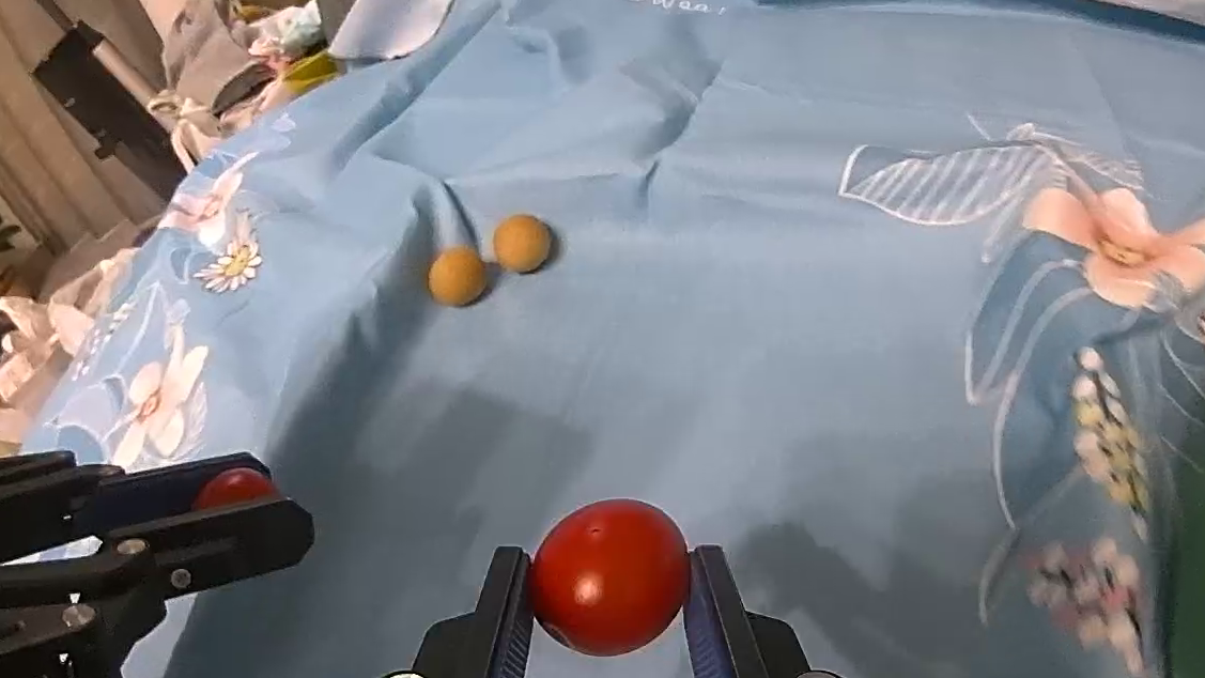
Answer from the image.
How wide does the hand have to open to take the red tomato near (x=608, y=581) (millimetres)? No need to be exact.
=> 27 mm.
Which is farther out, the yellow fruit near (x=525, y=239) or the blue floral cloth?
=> The yellow fruit.
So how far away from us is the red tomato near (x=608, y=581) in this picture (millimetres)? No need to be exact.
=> 104 mm.
